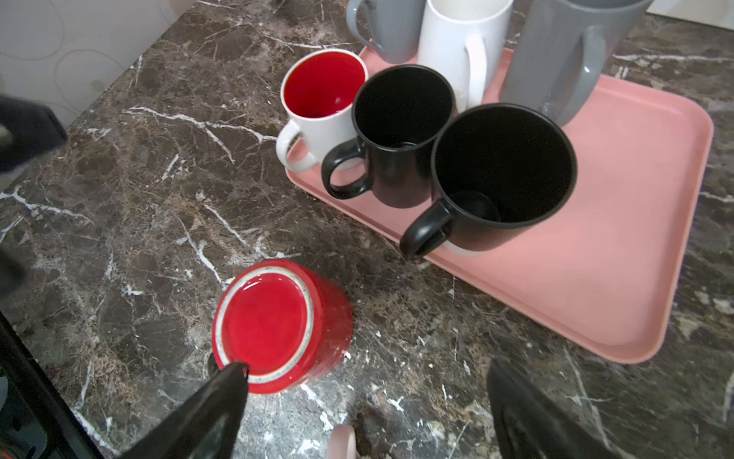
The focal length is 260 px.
Keeping the gripper fixed, to line up with it the pink tray near x=587, y=273 would have to be pushed in this view to the left.
If the robot picked up the tall grey ceramic mug near x=572, y=34, it would carry it to the red-lined mug near x=325, y=80 by moving it to the left in the frame.
In this picture, the black mug near x=503, y=158 is positioned, with respect to the red-lined mug near x=325, y=80, to the right.
The tall grey ceramic mug near x=572, y=34 is the target; the vertical direction the pink tray near x=587, y=273 needs to travel in the image is up.
